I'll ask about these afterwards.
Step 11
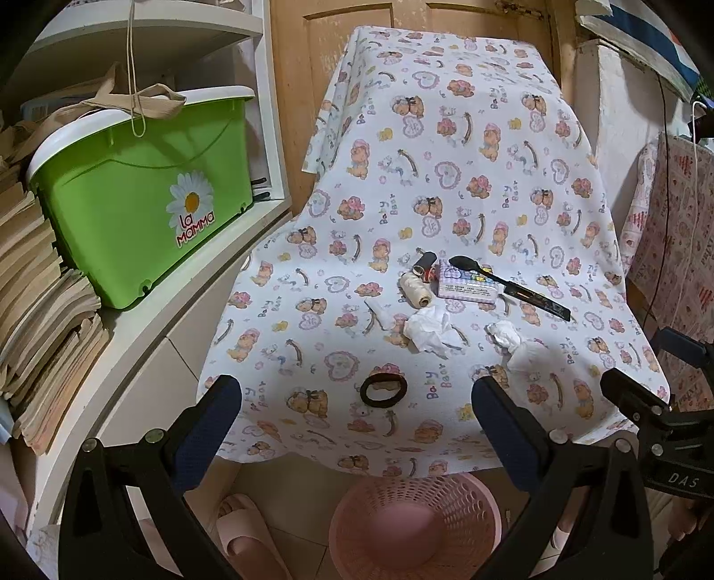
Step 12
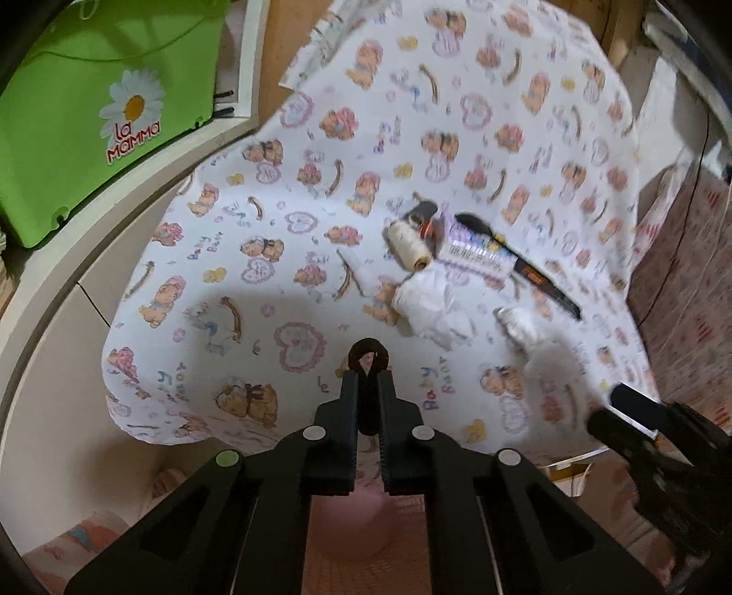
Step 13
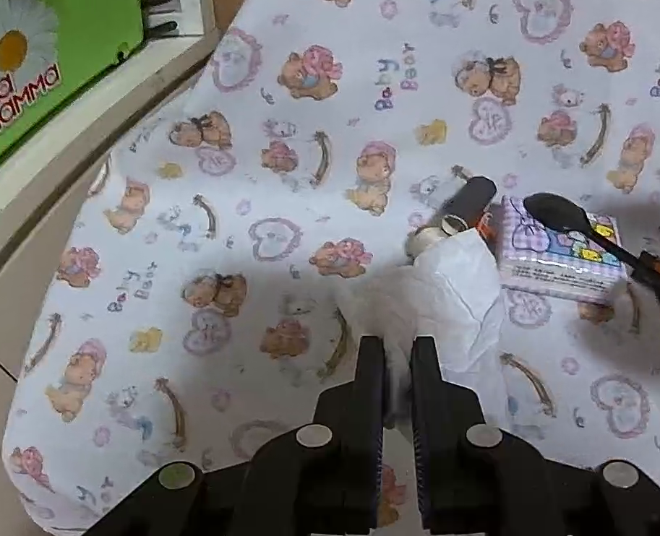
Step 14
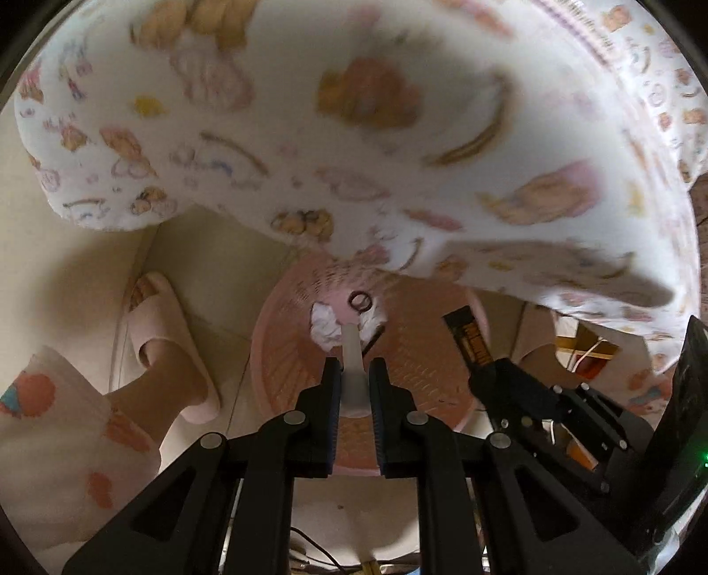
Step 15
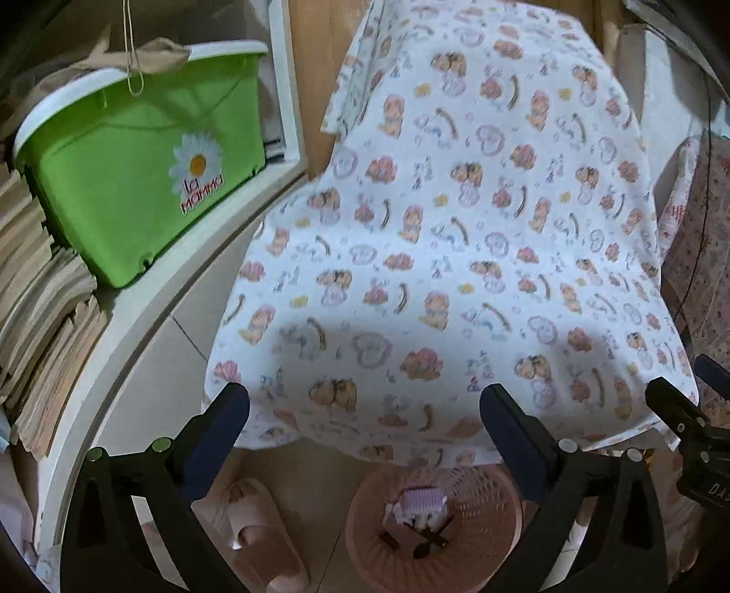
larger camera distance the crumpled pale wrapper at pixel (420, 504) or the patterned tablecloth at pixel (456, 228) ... the crumpled pale wrapper
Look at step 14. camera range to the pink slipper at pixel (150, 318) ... 13.2 inches
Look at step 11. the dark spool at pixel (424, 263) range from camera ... 13.1 inches
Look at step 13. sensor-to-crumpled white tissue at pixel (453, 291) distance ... 5.9 inches
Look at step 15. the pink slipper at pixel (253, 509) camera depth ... 15.8 inches
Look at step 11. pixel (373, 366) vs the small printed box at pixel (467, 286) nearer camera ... pixel (373, 366)
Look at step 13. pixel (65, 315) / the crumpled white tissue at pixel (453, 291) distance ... 8.4 inches
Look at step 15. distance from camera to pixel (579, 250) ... 11.8 inches
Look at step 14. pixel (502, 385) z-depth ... 5.2 inches
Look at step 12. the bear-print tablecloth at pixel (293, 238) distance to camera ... 9.2 inches
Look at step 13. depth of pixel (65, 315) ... 8.9 inches
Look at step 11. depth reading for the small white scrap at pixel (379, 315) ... 11.8 inches
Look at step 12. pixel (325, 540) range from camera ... 14.7 inches
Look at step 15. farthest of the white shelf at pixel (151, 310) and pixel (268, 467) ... pixel (268, 467)
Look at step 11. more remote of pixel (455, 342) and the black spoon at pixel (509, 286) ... the black spoon at pixel (509, 286)
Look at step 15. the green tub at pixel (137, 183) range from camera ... 9.1 inches
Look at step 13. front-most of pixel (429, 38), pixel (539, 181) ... pixel (429, 38)
